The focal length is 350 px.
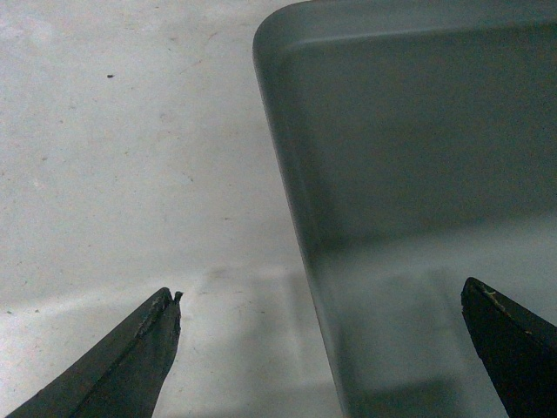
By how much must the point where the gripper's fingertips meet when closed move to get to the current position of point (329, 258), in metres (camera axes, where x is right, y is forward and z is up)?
(0.007, 0.021, 0.008)

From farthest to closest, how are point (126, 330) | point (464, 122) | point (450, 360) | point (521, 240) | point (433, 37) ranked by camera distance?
point (433, 37), point (464, 122), point (521, 240), point (450, 360), point (126, 330)

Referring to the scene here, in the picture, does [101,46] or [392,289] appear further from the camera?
[101,46]

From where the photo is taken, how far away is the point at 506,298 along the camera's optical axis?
89mm

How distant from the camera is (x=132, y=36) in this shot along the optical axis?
182 mm

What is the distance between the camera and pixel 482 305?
9.2 centimetres

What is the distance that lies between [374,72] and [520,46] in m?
0.086

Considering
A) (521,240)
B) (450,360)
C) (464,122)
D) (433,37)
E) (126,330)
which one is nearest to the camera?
(126,330)

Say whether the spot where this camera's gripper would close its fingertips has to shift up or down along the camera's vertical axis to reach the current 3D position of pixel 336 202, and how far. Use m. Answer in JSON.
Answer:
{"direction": "up", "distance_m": 0.028}

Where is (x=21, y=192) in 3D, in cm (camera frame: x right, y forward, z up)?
(-10.2, 13.5, 0.9)

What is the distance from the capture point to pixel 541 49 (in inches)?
7.34

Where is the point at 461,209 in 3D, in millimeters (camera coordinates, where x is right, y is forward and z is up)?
(67, 134, 3)

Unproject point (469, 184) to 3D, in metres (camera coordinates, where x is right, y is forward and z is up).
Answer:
(0.074, 0.140, 0.013)

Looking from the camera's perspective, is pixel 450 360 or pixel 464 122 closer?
pixel 450 360

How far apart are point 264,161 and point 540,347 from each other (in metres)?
0.108

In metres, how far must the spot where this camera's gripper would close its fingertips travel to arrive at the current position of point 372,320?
0.025

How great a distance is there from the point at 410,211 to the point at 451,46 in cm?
10.7

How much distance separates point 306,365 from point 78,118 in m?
0.140

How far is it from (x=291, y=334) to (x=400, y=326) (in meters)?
0.035

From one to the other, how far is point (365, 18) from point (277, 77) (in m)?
0.060

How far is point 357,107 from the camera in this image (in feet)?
0.517

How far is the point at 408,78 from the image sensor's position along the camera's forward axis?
0.554ft

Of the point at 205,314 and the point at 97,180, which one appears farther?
the point at 97,180

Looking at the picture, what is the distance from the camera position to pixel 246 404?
10.3 cm

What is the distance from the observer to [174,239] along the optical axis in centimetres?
12.7

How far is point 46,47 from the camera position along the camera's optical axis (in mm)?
176

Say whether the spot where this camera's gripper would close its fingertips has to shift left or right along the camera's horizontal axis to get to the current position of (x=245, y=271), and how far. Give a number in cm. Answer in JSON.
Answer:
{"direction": "left", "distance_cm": 2.2}
